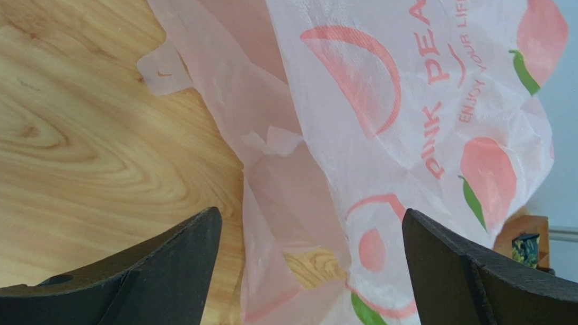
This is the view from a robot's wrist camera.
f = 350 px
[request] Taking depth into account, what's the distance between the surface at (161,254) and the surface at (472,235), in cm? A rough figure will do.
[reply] Approx. 21 centimeters.
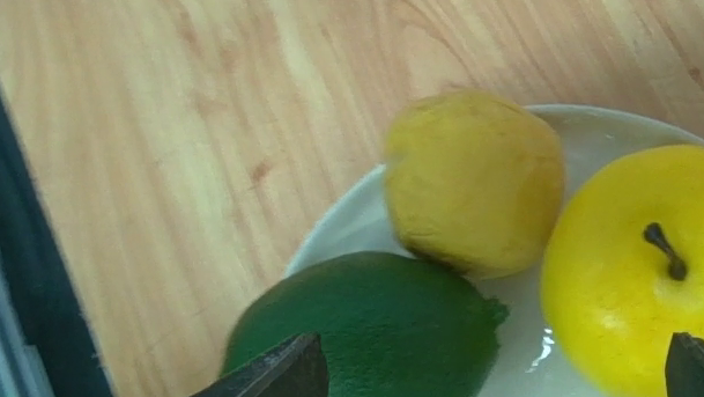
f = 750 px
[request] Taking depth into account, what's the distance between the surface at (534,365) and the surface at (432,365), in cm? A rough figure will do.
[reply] Approx. 6 centimeters.
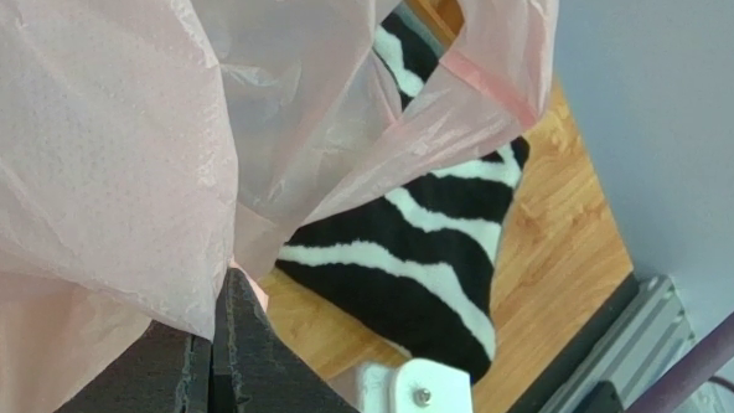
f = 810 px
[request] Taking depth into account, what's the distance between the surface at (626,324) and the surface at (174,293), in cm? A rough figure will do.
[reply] Approx. 82 centimeters.
